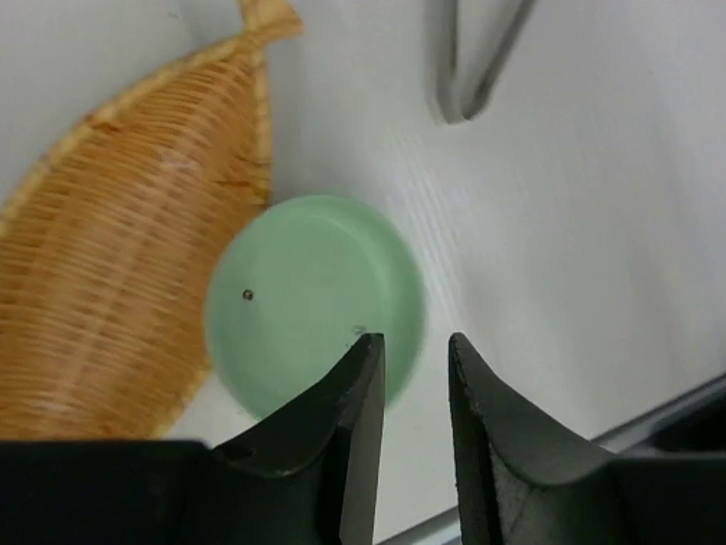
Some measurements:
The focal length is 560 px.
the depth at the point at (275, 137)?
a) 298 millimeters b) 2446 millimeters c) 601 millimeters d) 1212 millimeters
a
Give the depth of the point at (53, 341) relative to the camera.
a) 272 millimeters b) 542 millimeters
a
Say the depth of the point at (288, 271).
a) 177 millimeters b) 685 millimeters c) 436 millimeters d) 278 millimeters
d
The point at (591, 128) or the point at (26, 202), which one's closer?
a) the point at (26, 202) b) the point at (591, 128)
a
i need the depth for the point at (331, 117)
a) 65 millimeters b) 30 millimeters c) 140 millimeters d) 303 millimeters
d
